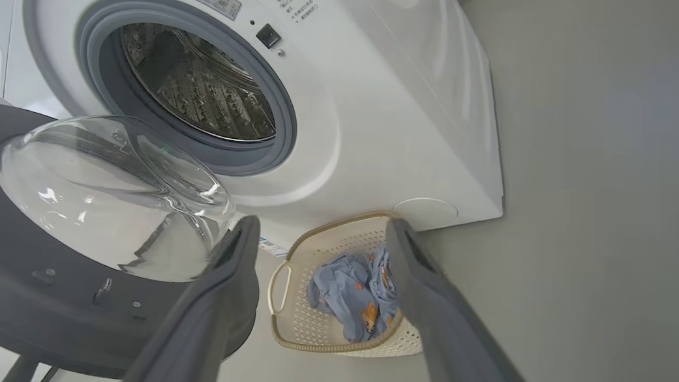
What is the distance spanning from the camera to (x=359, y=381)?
55.5 cm

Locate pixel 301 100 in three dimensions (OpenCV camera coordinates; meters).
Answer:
(-0.050, -0.117, 0.412)

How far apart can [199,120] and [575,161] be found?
656 millimetres

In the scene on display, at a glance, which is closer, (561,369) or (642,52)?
(561,369)

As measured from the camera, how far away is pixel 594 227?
1.507ft

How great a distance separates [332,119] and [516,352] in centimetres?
38.4

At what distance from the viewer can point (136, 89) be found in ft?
1.646

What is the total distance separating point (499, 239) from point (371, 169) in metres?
0.240

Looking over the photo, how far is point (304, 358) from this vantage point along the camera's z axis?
2.144 ft

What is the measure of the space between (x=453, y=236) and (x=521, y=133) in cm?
23.2

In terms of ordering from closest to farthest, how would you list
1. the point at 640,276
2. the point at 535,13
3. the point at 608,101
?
the point at 640,276 → the point at 608,101 → the point at 535,13

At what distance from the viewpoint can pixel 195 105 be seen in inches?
23.85

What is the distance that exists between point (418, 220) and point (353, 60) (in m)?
0.325

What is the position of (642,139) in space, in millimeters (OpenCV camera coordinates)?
(432, -73, 475)

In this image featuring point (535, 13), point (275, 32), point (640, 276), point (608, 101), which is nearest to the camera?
point (275, 32)

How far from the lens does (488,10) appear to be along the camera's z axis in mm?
879

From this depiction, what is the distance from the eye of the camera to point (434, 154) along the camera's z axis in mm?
426

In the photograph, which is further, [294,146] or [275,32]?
[294,146]

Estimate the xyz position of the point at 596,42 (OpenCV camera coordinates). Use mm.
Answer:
(482, -279, 613)

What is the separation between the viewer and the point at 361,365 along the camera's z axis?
1.861 feet

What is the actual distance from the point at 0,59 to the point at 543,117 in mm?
912

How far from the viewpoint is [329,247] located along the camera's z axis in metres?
0.656

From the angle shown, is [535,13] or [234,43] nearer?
[234,43]
